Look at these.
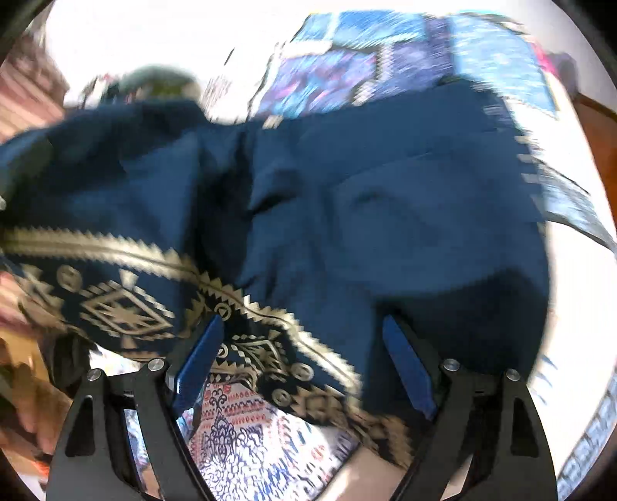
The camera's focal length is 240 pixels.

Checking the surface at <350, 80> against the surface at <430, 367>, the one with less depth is the surface at <430, 367>.
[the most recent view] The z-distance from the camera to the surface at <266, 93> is thirty-three centimetres.
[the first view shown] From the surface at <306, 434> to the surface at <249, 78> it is fifty-one centimetres.
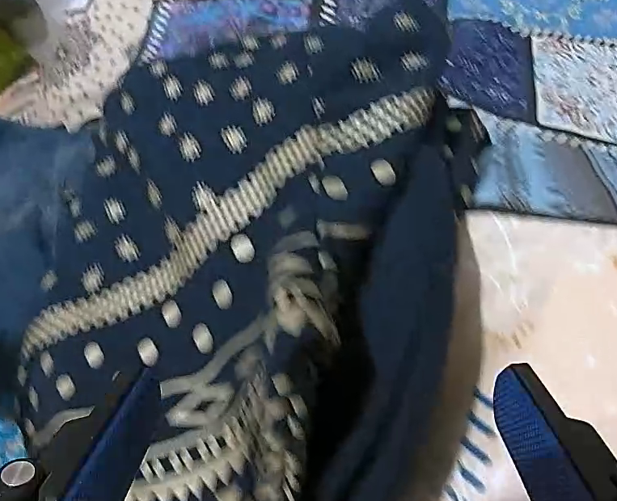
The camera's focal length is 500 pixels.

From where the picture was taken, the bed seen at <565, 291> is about nineteen centimetres away.
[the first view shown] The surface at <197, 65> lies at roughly one hundred centimetres from the camera.
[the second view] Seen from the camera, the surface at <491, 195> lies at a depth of twenty-three centimetres.
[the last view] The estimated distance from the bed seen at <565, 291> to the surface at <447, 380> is six centimetres.
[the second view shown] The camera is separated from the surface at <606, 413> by fifteen centimetres.
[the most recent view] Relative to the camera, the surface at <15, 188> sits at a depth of thirty-eight centimetres.
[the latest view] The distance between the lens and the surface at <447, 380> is nineteen centimetres.
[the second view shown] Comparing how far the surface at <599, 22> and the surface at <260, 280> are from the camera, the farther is the surface at <599, 22>.
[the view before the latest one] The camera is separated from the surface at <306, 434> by fourteen centimetres.
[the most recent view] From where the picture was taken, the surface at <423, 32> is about twenty-four centimetres away.
